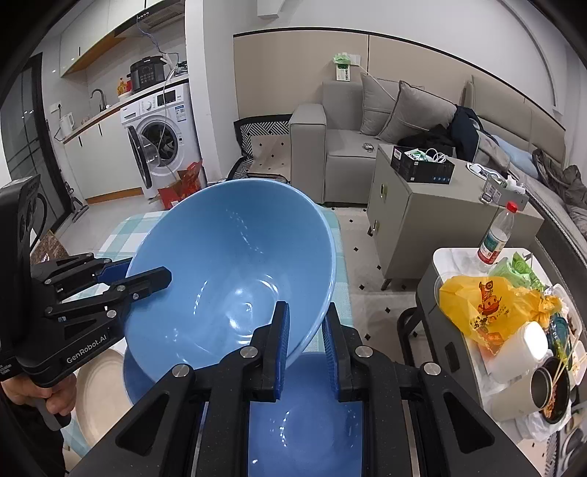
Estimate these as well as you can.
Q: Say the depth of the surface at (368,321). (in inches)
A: 32.2 in
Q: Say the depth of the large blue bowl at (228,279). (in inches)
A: 8.1 in
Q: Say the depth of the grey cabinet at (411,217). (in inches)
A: 23.7 in
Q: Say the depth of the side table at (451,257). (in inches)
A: 22.0 in
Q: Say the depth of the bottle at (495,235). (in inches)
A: 17.2 in
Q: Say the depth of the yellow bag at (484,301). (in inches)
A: 16.7 in
